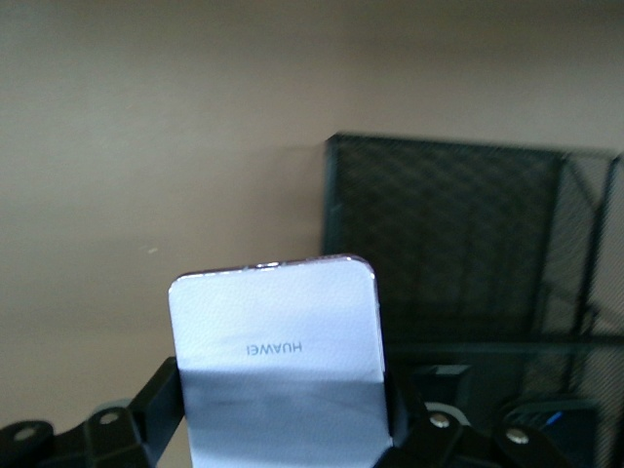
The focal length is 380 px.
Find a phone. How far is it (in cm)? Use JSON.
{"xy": [275, 321], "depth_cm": 13.2}
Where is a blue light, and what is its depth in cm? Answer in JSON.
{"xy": [552, 417], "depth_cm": 30.4}
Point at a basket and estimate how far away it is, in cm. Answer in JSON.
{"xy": [440, 234], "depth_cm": 38.5}
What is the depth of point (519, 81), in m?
0.36
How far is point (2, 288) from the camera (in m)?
0.36
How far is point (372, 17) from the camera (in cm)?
34.4
